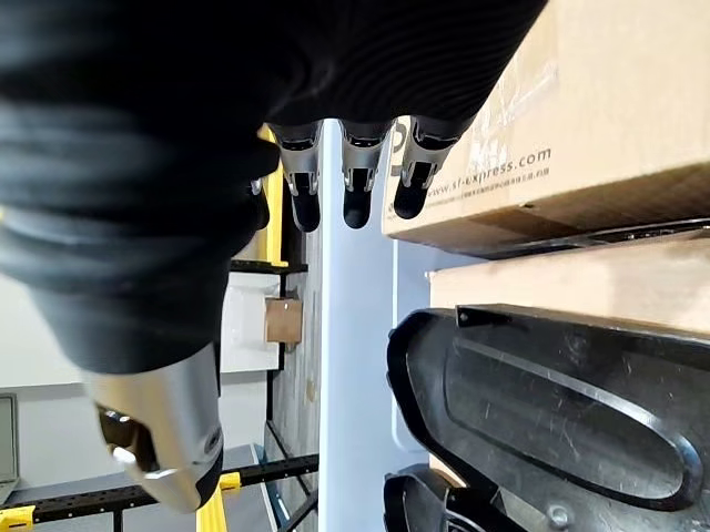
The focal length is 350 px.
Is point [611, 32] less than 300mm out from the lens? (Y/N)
Y
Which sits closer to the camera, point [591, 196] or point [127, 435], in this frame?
point [127, 435]
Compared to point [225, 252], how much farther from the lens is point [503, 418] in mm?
210
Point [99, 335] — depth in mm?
56
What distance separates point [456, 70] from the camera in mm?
74
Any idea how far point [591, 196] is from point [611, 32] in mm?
82
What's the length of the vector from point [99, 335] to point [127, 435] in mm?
23
